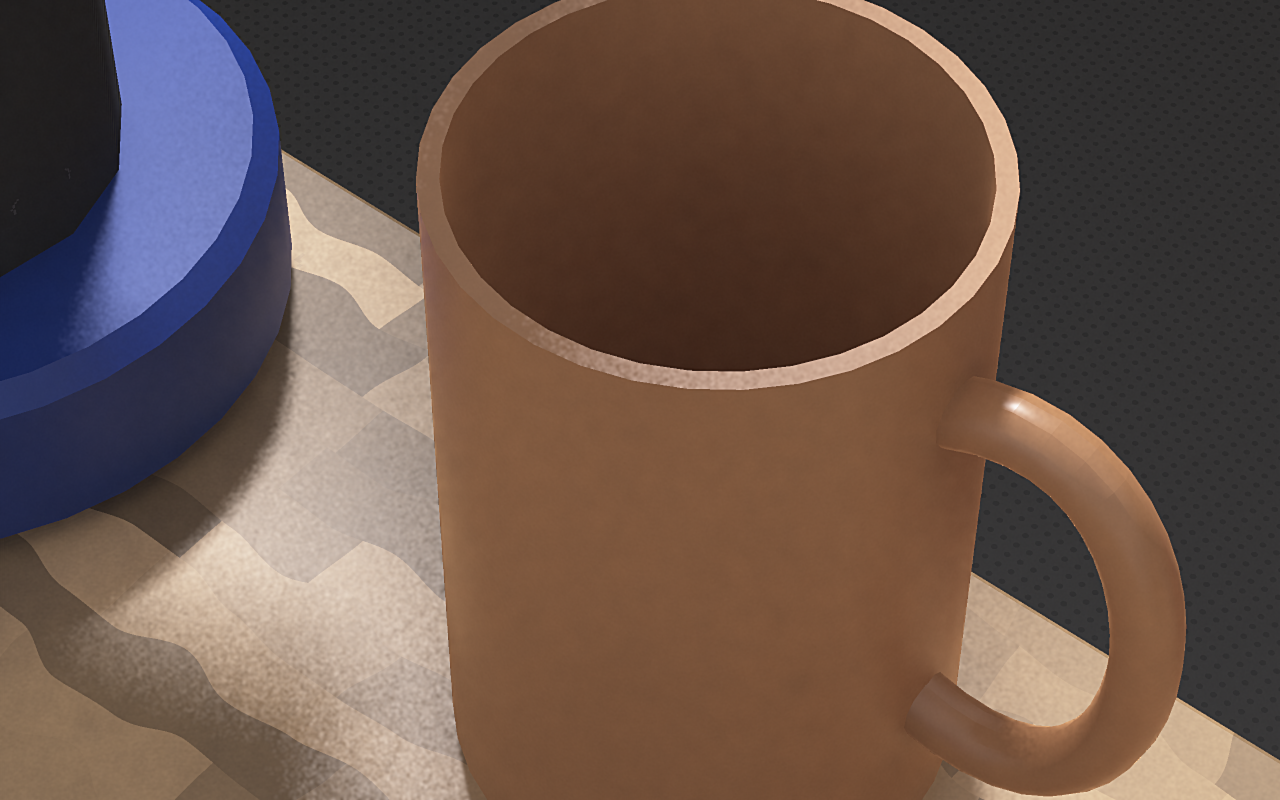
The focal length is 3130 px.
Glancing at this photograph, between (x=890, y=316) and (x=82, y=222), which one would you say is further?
(x=82, y=222)

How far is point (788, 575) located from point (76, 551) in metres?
0.149

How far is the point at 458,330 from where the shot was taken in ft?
1.304

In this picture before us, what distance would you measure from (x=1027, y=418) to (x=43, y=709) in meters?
0.174

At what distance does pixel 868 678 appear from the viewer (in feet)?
1.417

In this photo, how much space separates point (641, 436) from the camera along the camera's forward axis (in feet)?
1.268

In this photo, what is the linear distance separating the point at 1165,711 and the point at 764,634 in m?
0.054

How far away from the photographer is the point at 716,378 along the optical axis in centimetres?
38.0

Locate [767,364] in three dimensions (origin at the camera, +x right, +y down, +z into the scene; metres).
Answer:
(0.020, -0.005, 0.483)

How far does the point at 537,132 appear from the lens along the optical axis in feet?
1.430

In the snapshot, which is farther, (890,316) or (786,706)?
(890,316)

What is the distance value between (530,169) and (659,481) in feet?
0.217

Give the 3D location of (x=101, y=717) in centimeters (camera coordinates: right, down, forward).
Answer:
(-8.3, 4.9, 48.4)

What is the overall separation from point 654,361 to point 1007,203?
0.097 meters

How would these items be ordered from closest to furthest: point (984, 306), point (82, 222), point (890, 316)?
point (984, 306) → point (890, 316) → point (82, 222)

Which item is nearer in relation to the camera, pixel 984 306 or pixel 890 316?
pixel 984 306

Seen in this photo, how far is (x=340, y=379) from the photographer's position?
0.532m

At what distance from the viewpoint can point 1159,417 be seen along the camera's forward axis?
1.759 meters

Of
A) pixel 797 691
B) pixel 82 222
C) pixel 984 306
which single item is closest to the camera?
pixel 984 306

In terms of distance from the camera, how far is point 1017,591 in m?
1.675

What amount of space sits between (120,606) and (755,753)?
119 millimetres

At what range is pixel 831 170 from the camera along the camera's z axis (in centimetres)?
44.8

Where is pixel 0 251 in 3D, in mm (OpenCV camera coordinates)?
(-101, -24, 495)
